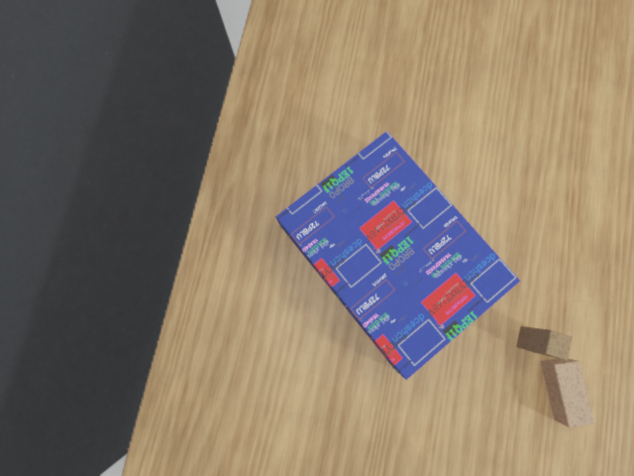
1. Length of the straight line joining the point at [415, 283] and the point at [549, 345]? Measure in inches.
6.1
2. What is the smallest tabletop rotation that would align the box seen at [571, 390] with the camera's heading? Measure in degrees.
7
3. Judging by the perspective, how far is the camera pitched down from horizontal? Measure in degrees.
80
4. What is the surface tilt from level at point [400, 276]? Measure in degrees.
0
